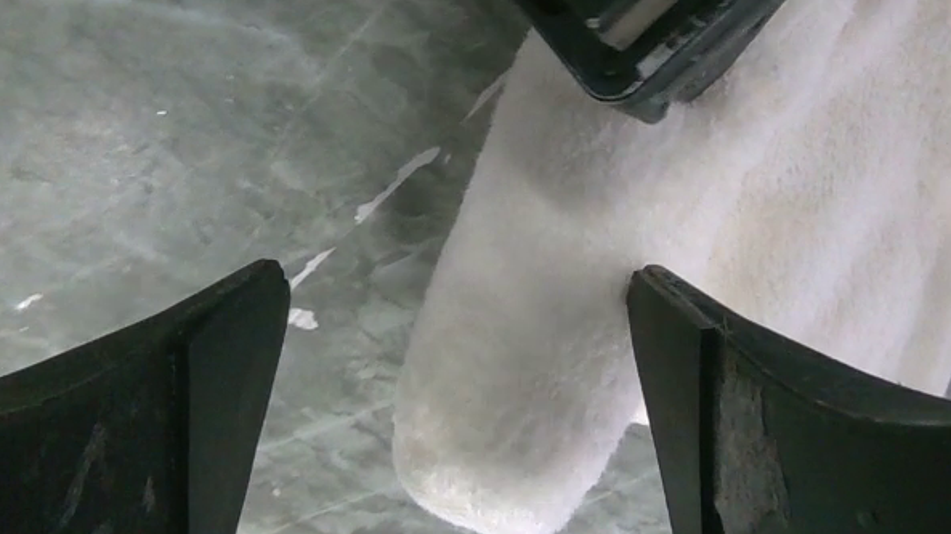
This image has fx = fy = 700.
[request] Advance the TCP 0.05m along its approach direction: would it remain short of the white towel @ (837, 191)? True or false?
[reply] false
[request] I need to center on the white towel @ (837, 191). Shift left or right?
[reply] The answer is right.
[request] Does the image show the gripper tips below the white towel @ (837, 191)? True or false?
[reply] True.
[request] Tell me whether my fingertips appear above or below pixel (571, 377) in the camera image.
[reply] In the camera image, the fingertips are above pixel (571, 377).
